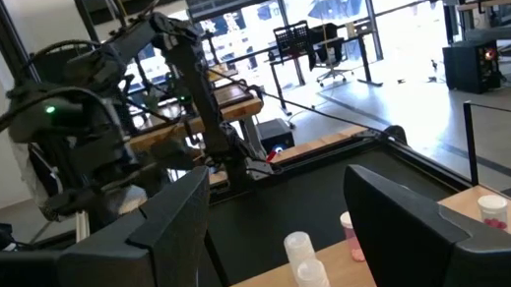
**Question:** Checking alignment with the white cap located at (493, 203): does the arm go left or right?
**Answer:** The white cap located at (493, 203)? right.

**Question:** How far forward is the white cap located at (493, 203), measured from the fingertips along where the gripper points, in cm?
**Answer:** Close to 20.7 cm.

